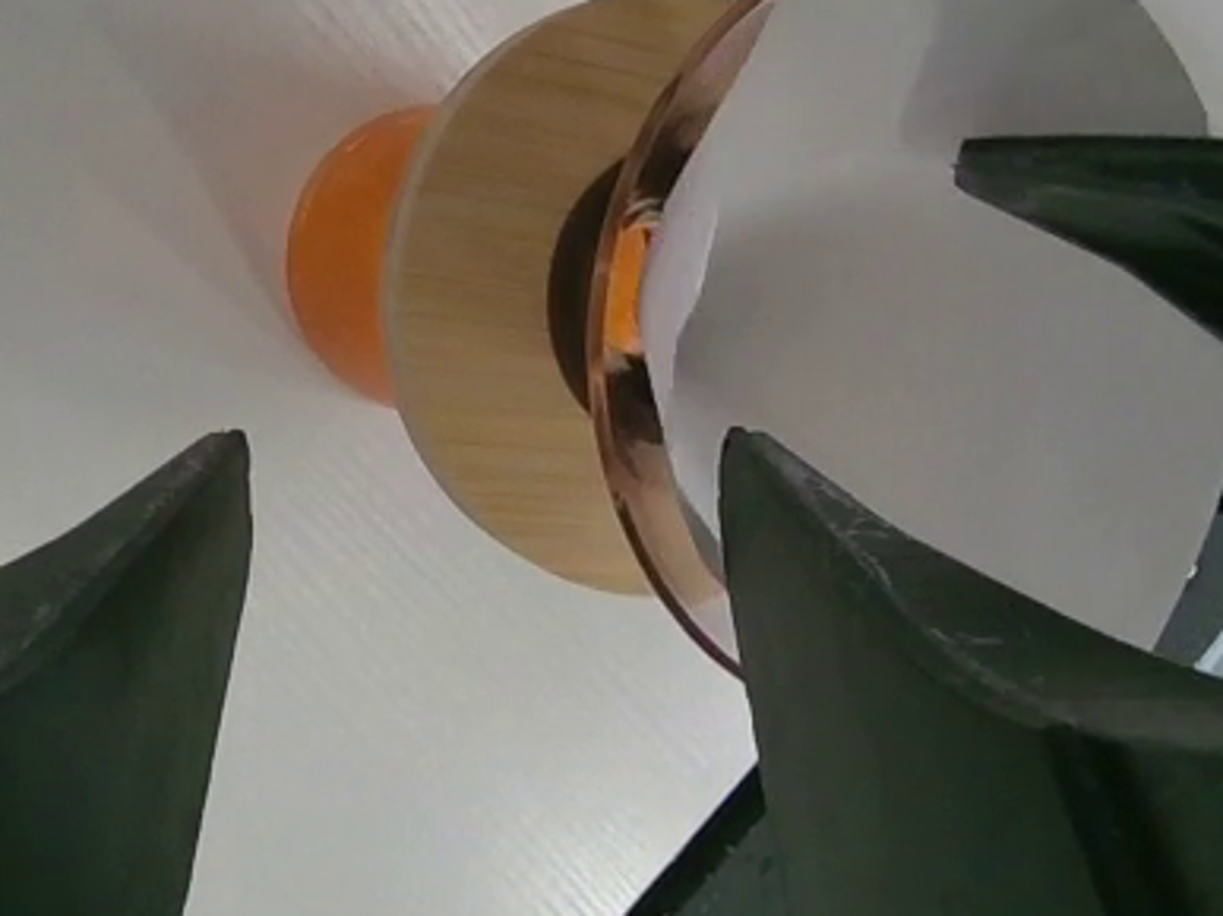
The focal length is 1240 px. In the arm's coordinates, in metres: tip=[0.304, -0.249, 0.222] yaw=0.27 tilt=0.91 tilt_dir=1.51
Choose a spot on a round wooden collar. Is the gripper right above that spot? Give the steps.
Round wooden collar: at (545, 112)
Where the gripper would land: (200, 349)
Error right in the picture: about 0.042 m
Error up in the picture: about 0.052 m
Picture right, in the arm's axes = (cos(yaw), sin(yaw)) = (cos(0.27), sin(0.27)) = (0.964, 0.267)
Picture up, in the arm's axes = (-sin(yaw), cos(yaw)) = (-0.267, 0.964)
Move = error right * picture right + error up * picture up = 0.042 * (0.964, 0.267) + 0.052 * (-0.267, 0.964) = (0.027, 0.061) m
Goal = tip + move = (0.304, -0.249) + (0.027, 0.061) = (0.331, -0.188) m
Distance to move = sqrt(0.027^2 + 0.061^2) = 0.067 m
Lined up (within 0.02 m)? 0.067 >= 0.02, so no
